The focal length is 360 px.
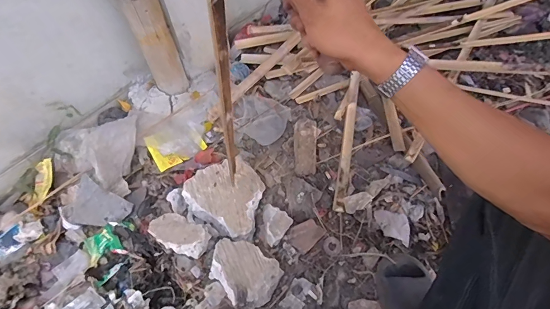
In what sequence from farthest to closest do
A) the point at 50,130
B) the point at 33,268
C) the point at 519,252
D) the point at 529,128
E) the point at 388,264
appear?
1. the point at 50,130
2. the point at 33,268
3. the point at 388,264
4. the point at 519,252
5. the point at 529,128

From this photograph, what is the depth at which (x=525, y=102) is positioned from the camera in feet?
3.48

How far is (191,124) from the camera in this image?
1.07m

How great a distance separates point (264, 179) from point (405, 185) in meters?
0.37

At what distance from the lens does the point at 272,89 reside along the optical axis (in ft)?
3.77

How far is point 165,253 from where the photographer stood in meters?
0.90

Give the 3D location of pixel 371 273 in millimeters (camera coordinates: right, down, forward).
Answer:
(220, 271, 823)

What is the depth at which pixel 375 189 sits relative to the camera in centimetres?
90.9

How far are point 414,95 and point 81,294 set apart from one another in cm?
85.4

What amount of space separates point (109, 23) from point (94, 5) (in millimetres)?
62

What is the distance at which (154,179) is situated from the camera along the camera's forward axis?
103.9cm

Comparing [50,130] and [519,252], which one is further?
[50,130]

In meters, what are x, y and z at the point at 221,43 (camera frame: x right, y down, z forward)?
(-0.074, -0.156, 0.514)

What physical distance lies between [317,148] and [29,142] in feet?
2.53

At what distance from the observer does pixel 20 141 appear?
0.96 m

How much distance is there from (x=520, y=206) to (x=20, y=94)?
1.03 m

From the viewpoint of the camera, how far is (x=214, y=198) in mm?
935

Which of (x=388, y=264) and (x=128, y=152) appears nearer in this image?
(x=388, y=264)

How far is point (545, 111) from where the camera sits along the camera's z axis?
1.05m

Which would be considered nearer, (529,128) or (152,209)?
(529,128)

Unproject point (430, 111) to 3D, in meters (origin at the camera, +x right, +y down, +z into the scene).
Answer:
(0.160, -0.044, 0.372)

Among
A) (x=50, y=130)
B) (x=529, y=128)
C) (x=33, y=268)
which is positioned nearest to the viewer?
(x=529, y=128)

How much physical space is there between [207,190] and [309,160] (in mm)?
278
